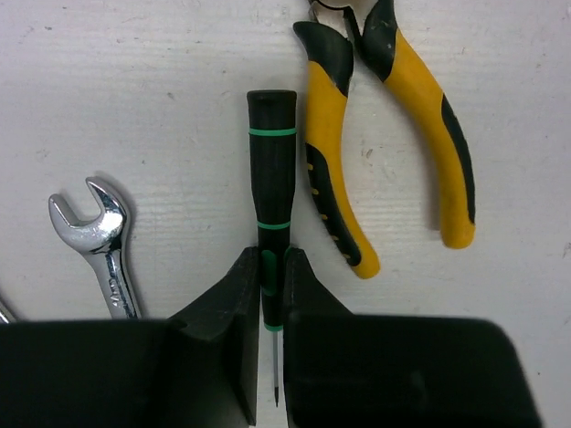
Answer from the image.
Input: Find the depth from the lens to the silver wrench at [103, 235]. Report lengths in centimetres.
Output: Approximately 14.2 cm.
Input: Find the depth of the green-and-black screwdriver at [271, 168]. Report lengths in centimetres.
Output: Approximately 12.3 cm.
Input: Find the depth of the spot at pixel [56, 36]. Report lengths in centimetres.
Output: Approximately 12.1 cm.
